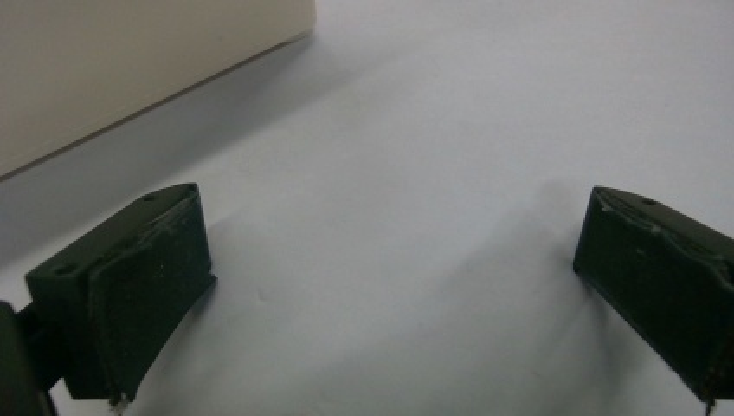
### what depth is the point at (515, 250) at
10.0 cm

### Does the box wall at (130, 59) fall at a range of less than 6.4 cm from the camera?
No

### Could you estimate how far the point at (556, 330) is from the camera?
9.2 cm

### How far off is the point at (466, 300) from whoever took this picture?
9.4 cm

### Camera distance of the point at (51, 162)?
10.8 cm

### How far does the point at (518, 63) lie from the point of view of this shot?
12.6 cm

